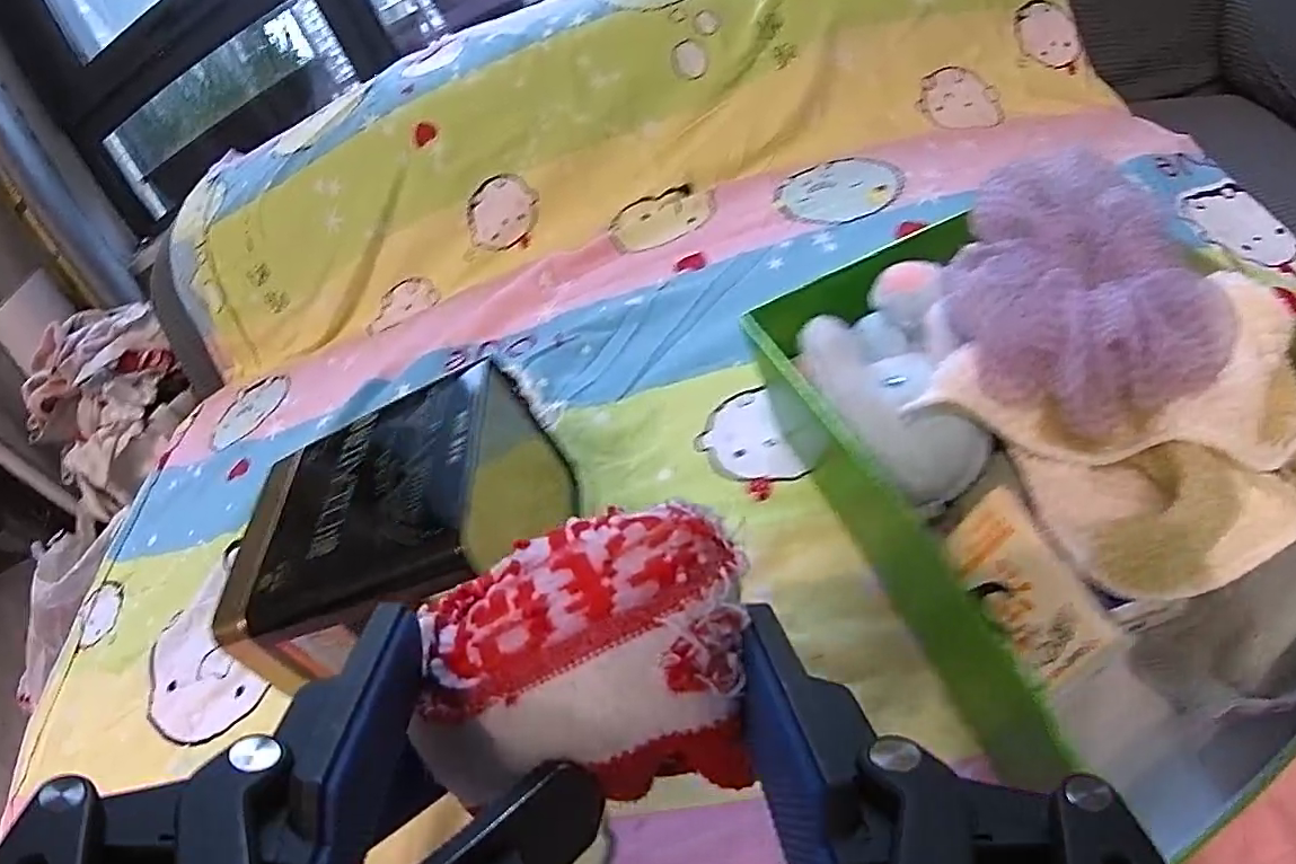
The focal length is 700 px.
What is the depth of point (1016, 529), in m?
0.187
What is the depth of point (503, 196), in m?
0.598
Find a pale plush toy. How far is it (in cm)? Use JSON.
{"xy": [902, 398], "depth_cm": 21.8}
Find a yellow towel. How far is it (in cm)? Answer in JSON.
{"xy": [1173, 466], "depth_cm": 15.7}
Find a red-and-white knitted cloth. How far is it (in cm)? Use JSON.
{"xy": [575, 601], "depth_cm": 10.2}
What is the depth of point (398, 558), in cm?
23.6
